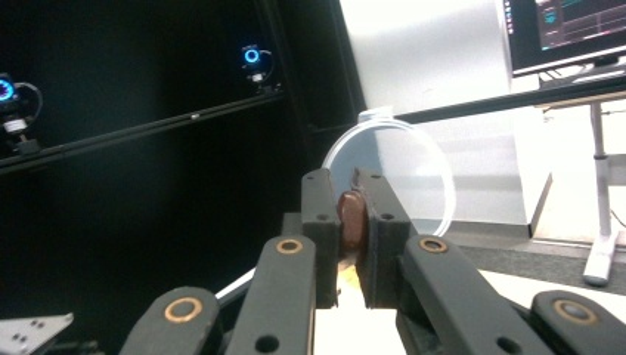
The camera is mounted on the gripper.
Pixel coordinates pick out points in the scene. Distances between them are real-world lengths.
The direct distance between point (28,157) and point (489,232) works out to 2.11 meters.
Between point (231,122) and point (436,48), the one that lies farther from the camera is point (436,48).
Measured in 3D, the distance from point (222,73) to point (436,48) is 1.12 meters.
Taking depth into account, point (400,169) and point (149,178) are 1.11 meters apart.
